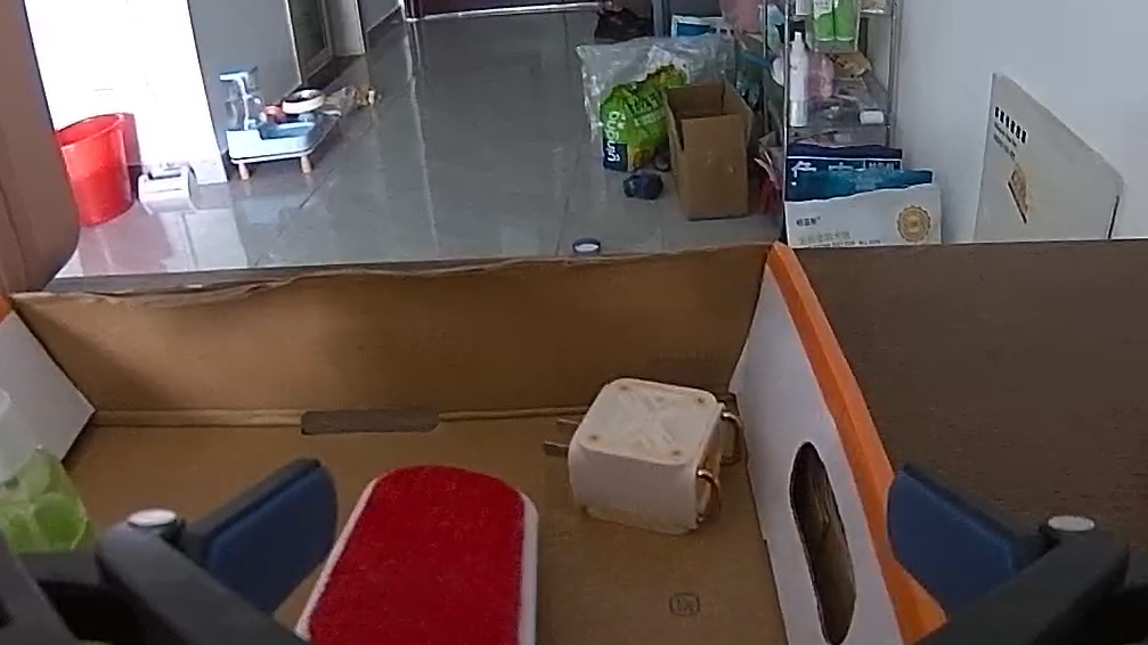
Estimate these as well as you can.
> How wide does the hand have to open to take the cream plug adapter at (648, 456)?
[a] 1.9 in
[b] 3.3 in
a
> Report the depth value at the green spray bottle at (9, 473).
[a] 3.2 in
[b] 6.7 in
b
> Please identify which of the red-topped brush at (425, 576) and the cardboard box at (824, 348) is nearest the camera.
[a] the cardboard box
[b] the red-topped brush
b
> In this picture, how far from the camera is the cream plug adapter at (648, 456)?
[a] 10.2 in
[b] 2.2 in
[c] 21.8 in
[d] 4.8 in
a
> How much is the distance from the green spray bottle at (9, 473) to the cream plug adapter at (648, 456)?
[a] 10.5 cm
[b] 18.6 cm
b
